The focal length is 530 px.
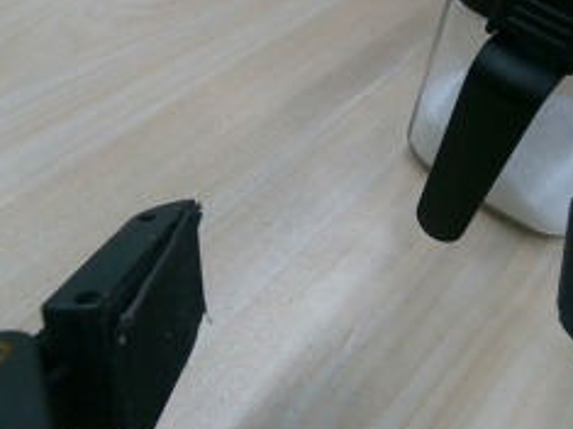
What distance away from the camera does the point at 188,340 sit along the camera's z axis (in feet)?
0.304

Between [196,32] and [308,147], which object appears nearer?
[308,147]

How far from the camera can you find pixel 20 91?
210 mm

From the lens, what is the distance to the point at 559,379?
5.84 inches

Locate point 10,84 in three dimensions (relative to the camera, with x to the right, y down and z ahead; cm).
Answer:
(-10.5, -5.0, 21.2)

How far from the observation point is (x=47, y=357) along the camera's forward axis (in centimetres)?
6.9

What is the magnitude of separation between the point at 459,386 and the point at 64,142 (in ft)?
0.507

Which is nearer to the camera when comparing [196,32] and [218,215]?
[218,215]

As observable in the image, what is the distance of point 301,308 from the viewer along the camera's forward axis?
0.160 metres

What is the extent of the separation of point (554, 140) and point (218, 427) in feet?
0.408

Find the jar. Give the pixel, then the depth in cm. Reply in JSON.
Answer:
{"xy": [557, 130], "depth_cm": 14.8}

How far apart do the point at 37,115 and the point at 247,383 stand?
128mm

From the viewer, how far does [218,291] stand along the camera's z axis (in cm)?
16.3

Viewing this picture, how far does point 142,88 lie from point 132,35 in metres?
0.036

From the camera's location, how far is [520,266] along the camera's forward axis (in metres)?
0.171

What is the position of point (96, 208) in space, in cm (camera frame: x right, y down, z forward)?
(-6.1, -0.2, 17.8)

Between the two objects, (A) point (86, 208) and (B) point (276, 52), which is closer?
(A) point (86, 208)

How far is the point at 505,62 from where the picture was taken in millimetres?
117
